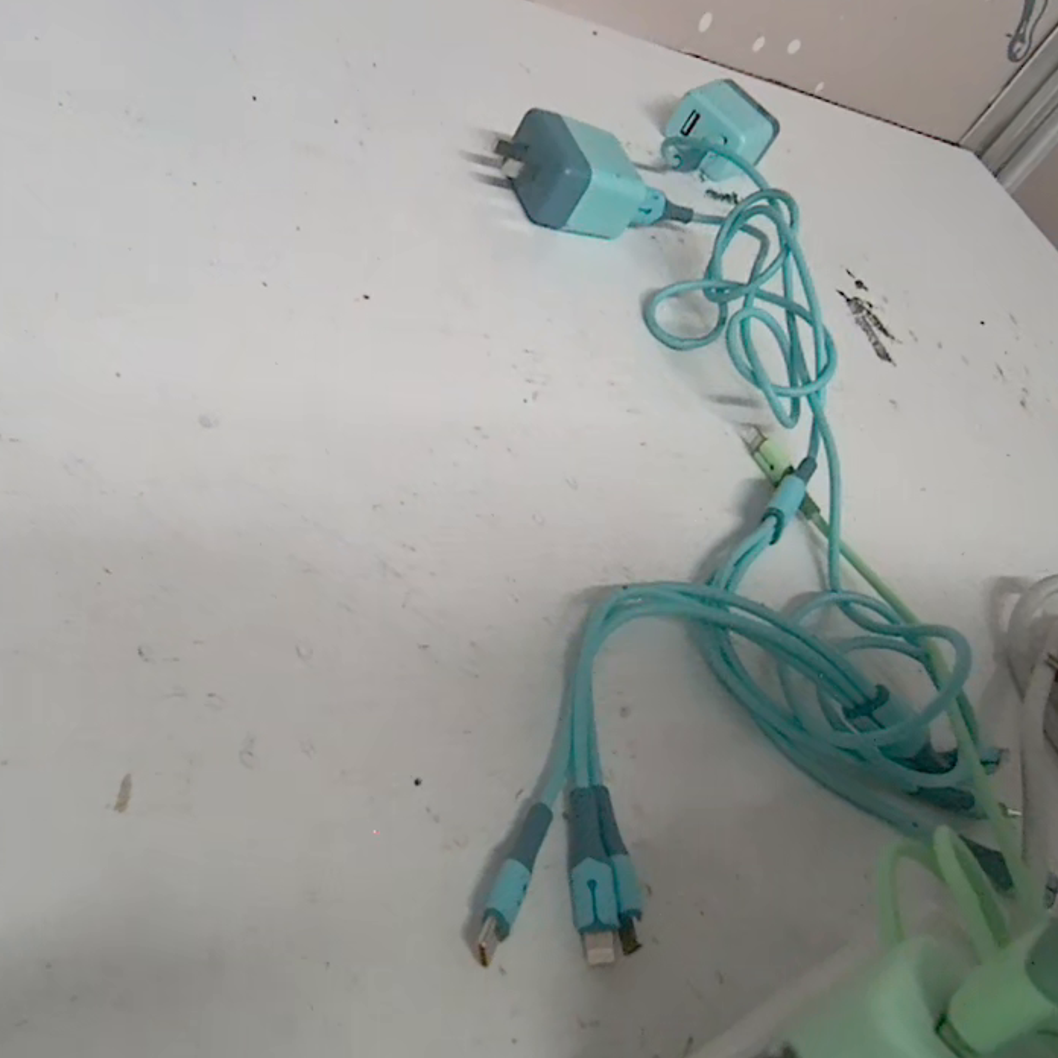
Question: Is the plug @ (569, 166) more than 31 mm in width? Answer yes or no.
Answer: yes

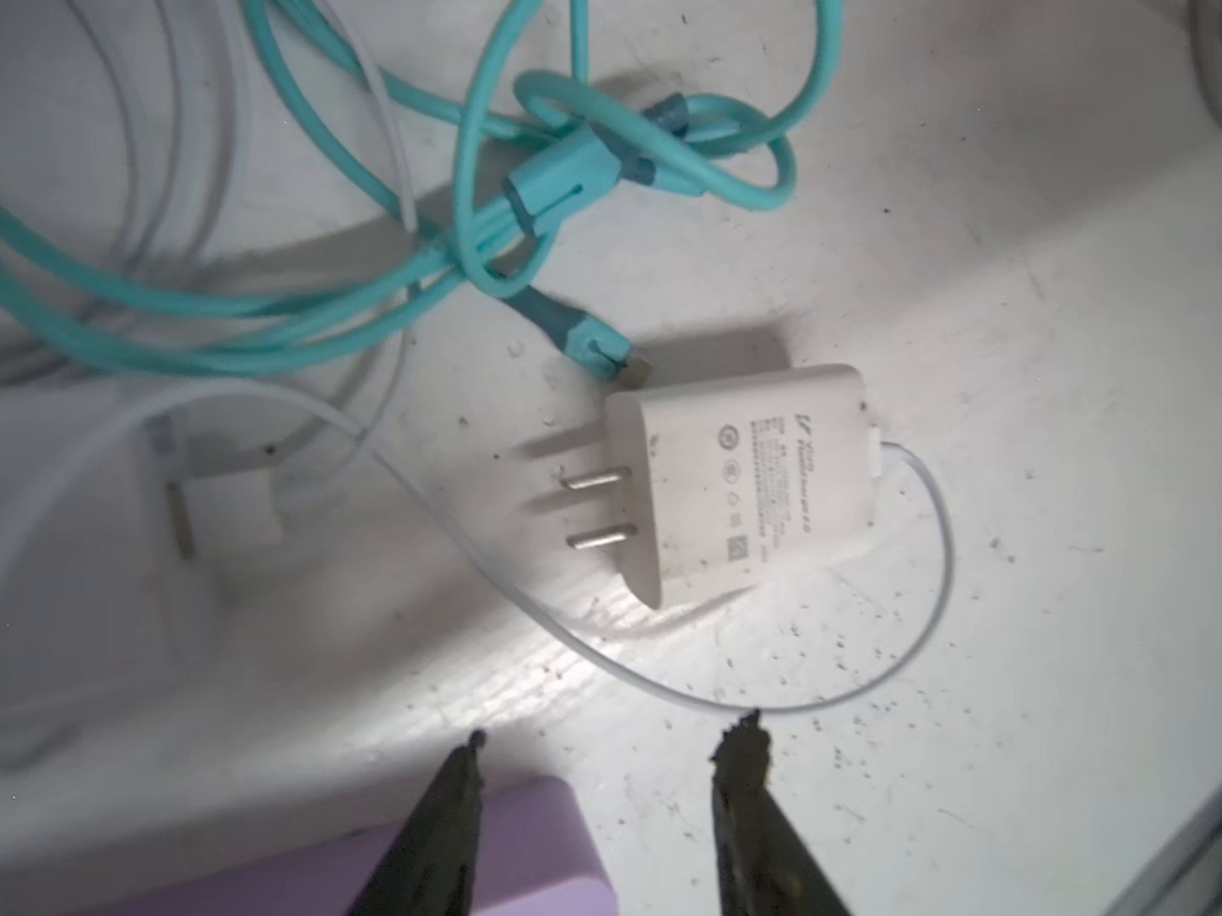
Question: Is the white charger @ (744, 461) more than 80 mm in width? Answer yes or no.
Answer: no

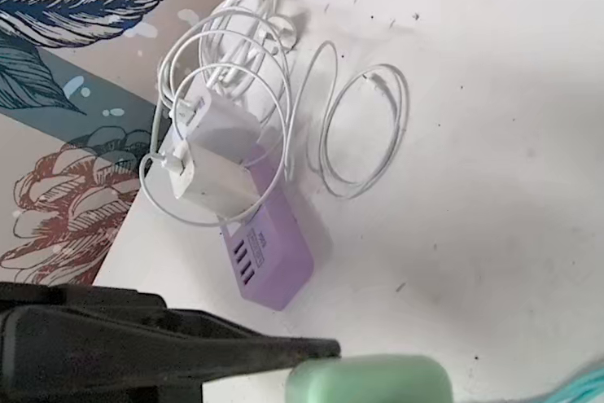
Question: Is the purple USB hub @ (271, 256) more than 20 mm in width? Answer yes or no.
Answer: yes

